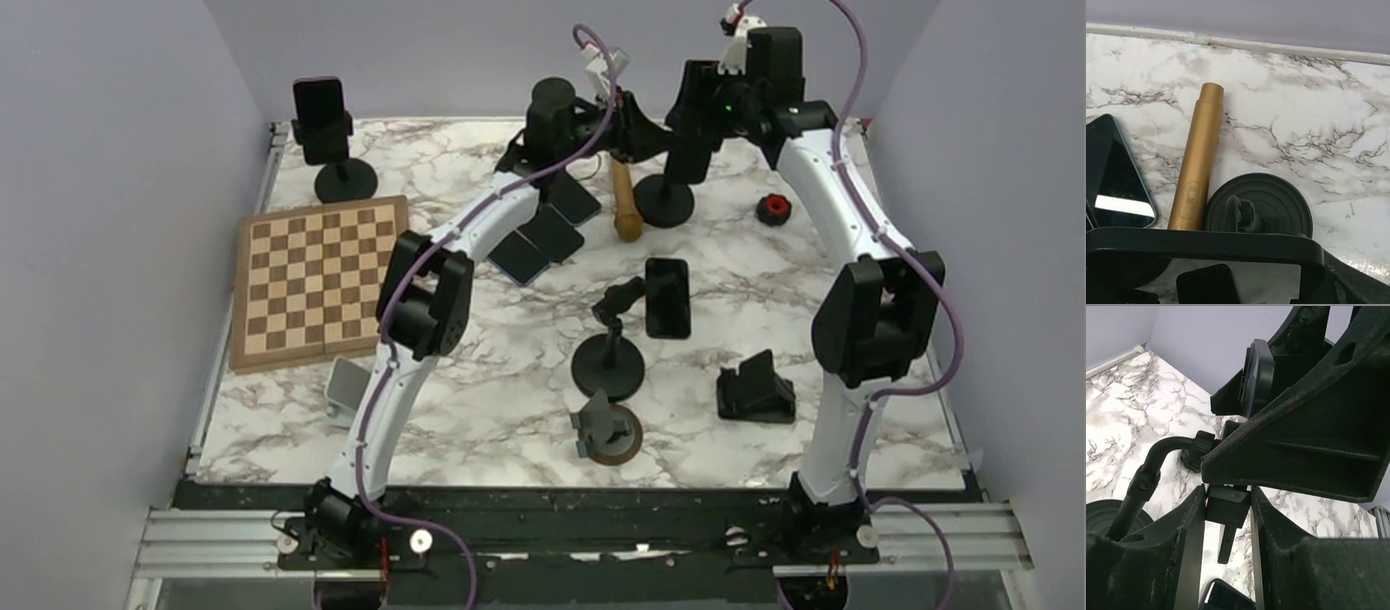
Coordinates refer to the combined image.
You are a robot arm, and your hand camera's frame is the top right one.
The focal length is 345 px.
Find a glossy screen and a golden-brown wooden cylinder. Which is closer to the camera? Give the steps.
Glossy screen: pixel (1220, 295), depth ≈ 12.1 cm
Golden-brown wooden cylinder: pixel (1195, 156), depth ≈ 35.6 cm
Comparison: 12.1 < 35.6
Closer: glossy screen
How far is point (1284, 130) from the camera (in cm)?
37.1
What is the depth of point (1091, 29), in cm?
44.3
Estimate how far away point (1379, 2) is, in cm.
30.1
